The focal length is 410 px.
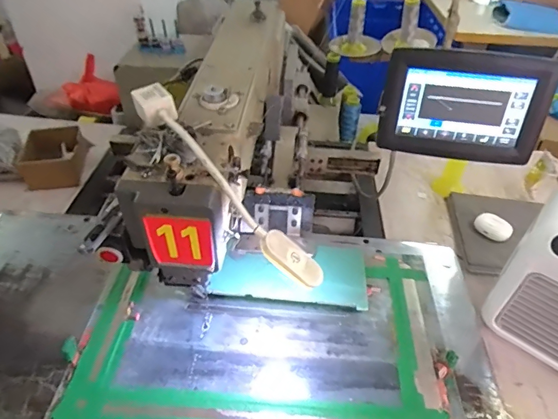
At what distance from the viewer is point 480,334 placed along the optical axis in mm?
573

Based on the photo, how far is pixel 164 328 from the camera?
56.1 cm

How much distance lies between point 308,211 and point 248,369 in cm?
24.0

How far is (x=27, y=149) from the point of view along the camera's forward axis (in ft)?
2.58

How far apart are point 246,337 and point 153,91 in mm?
340

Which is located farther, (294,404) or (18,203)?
(18,203)

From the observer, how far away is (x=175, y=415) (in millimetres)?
478

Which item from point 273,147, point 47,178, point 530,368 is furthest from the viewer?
point 47,178

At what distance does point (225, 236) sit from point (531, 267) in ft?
1.18

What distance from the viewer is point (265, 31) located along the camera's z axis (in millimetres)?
762

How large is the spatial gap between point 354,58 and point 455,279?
616 mm

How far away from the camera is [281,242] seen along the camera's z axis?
43.4cm

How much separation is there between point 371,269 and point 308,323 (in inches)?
5.43

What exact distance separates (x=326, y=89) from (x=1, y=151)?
744 mm

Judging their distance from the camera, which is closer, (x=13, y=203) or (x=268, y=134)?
(x=268, y=134)

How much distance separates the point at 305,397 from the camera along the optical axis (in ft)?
1.63

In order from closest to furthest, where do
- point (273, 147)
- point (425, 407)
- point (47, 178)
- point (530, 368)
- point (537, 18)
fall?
point (425, 407) → point (530, 368) → point (273, 147) → point (47, 178) → point (537, 18)

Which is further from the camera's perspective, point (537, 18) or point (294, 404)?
point (537, 18)

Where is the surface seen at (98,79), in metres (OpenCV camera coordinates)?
(-0.518, -0.373, 1.180)

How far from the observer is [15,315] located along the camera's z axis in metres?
0.58

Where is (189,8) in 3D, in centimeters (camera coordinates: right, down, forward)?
(-30.6, -68.6, 140.4)

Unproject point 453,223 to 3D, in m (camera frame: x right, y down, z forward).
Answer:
(0.309, 0.024, 0.728)

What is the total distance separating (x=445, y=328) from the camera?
569 mm
